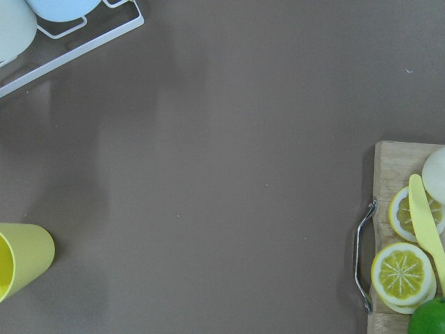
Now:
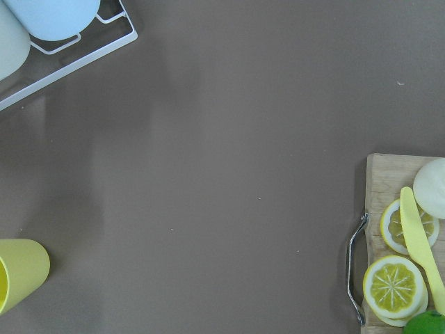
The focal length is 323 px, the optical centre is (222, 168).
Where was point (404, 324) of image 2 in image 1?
[412, 311]
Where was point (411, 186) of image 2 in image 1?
[420, 174]
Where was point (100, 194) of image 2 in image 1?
[106, 180]
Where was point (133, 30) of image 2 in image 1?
[139, 15]
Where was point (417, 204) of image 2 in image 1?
[426, 191]
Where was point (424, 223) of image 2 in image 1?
[433, 210]
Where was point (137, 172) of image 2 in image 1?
[143, 158]
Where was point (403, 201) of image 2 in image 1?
[412, 188]
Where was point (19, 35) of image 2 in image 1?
[26, 15]
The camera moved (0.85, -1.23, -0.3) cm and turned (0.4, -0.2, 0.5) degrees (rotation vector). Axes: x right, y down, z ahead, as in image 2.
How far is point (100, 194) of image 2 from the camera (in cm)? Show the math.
Match in image 1: (106, 180)
Lens distortion: small
Corrected for the turn = (106, 180) rotated by (-0.4, 0.2, -0.5) degrees = (107, 183)
Shift in y = 183 - 194 = -11 px
Pixels from centre = 183 - 168 = 15 px
Depth = (focal length × move down - pixels from centre × move ahead) / shift = (323 × (-1.23) - 15 × (-0.3)) / (-11) = (-397.29 - (-4.5)) / (-11) = -392.79 / (-11) = 35.7 cm
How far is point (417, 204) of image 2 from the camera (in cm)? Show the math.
Match in image 1: (426, 191)
Lens distortion: small
Corrected for the turn = (426, 191) rotated by (-0.4, 0.2, -0.5) degrees = (428, 192)
Shift in y = 192 - 204 = -12 px
Pixels from centre = 192 - 168 = 24 px
Depth = (focal length × move down - pixels from centre × move ahead) / shift = (323 × (-1.23) - 24 × (-0.3)) / (-12) = (-397.29 - (-7.2)) / (-12) = -390.09 / (-12) = 32.5 cm
